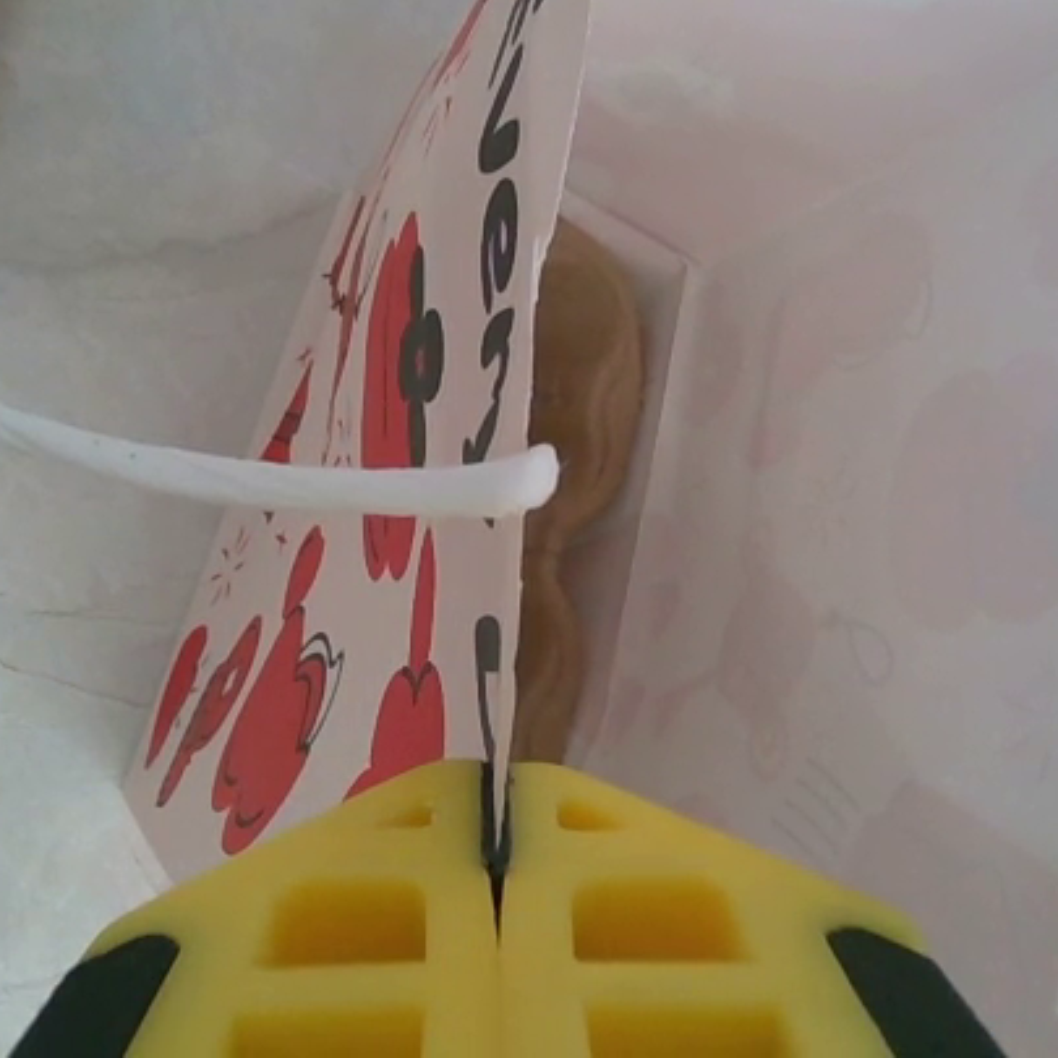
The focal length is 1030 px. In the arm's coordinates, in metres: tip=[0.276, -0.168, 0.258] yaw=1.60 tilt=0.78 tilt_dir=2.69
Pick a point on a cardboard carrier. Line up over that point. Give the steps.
Cardboard carrier: pixel (954, 168)
Where the gripper would land: (171, 722)
Gap right in the image: about 0.159 m
Gap up in the image: about 0.131 m
Image right, in the arm's axes = (cos(yaw), sin(yaw)) = (cos(1.60), sin(1.60)) = (-0.029, 1.000)
Image up, in the arm's axes = (-sin(yaw), cos(yaw)) = (-1.000, -0.029)
Move = gap right * image right + gap up * image up = 0.159 * (-0.029, 1.000) + 0.131 * (-1.000, -0.029) = (-0.136, 0.155) m
Target = tip + move = (0.276, -0.168) + (-0.136, 0.155) = (0.140, -0.013) m
Distance to move = sqrt((-0.136)^2 + 0.155^2) = 0.206 m
Lined up before moving (within 0.02 m)? 0.206 >= 0.02, so no
